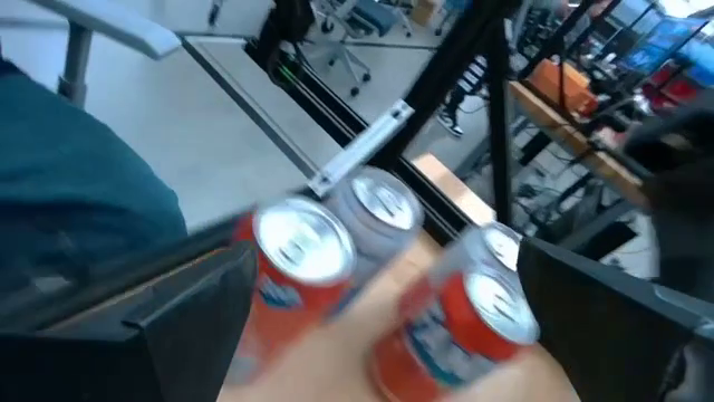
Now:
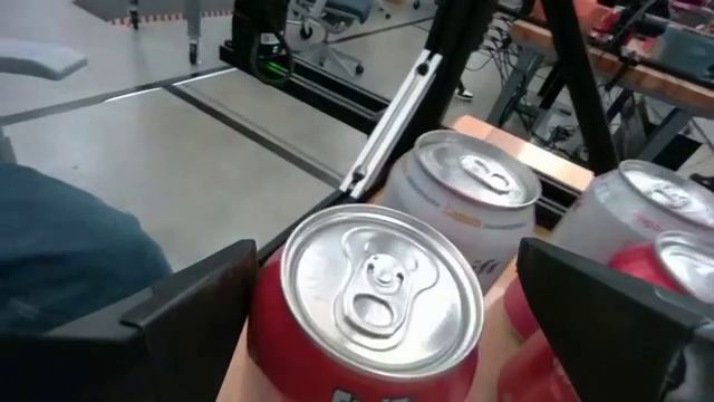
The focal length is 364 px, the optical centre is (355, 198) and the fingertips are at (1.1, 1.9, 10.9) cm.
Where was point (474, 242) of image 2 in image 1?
[367, 239]
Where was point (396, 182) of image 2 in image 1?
[336, 194]
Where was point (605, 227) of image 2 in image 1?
[462, 259]
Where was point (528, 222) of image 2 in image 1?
[401, 237]
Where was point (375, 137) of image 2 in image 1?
[345, 155]
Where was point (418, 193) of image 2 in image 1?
[346, 204]
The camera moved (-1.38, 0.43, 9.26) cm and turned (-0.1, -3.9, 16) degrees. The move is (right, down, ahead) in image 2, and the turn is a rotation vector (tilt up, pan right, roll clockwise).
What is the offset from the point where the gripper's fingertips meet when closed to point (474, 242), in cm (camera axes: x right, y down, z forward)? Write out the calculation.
Match in image 1: (367, 239)
Lens distortion: small
Corrected for the turn = (367, 239) rotated by (0.1, 3.9, -16) degrees = (402, 230)
Disparity in x = 402 − 474 = -72 px
Pixels from centre = 402 − 355 = 47 px
Depth = (focal length × move right − pixels from centre × move ahead) ÷ disparity = (364 × (-1.38) − 47 × 9.26) ÷ (-72) = (-502.32 − 435.22) ÷ (-72) = -937.54 ÷ (-72) = 13.0 cm
Right of the camera = (x − centre x) × depth ÷ focal length = (474 − 355) × 13.0 ÷ 364 = 4.2 cm
Down from the camera = (y − centre y) × depth ÷ focal length = (242 − 198) × 13.0 ÷ 364 = 1.6 cm
From the fingertips = (right, down, depth) − fingertips = (4.2, 1.6, 13.0) − (1.1, 1.9, 10.9) = (3.1, -0.3, 2.1) cm
Between the fingers? no
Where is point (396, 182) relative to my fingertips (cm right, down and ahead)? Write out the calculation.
Match in image 1: (336, 194)
Lens distortion: small
Corrected for the turn = (336, 194) rotated by (0.1, 3.9, -16) degrees = (360, 195)
Disparity in x = 360 − 396 = -36 px
Pixels from centre = 360 − 355 = 5 px
Depth = (focal length × move right − pixels from centre × move ahead) ÷ disparity = (364 × (-1.38) − 5 × 9.26) ÷ (-36) = (-502.32 − 46.3) ÷ (-36) = -548.62 ÷ (-36) = 15.2 cm
Right of the camera = (x − centre x) × depth ÷ focal length = (396 − 355) × 15.2 ÷ 364 = 1.7 cm
Down from the camera = (y − centre y) × depth ÷ focal length = (182 − 198) × 15.2 ÷ 364 = -0.7 cm
From the fingertips = (right, down, depth) − fingertips = (1.7, -0.7, 15.2) − (1.1, 1.9, 10.9) = (0.6, -2.6, 4.3) cm
Between the fingers? no
